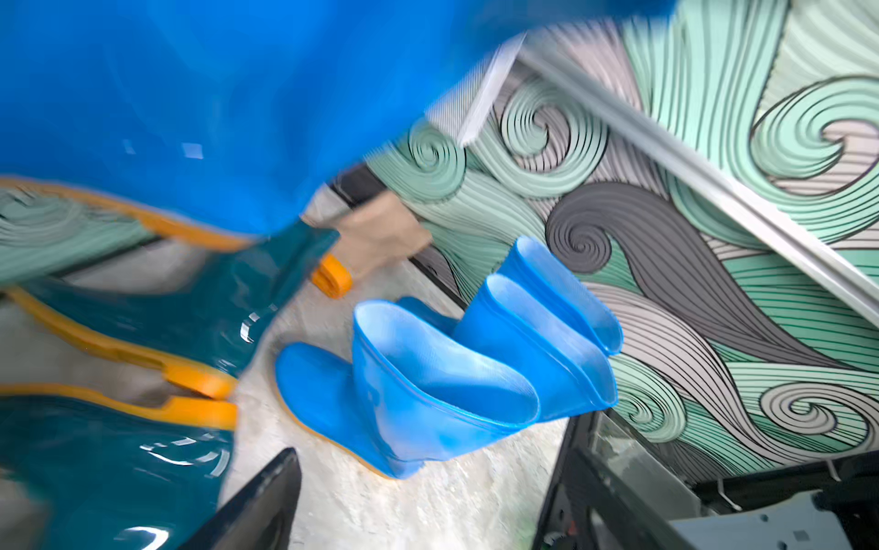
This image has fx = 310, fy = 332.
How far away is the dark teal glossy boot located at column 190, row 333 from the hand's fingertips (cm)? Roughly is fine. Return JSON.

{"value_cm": 41}

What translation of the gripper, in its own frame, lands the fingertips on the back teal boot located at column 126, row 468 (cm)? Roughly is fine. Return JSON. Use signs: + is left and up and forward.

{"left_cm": 29, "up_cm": -19, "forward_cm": 12}

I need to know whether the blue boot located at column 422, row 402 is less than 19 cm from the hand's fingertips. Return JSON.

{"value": true}

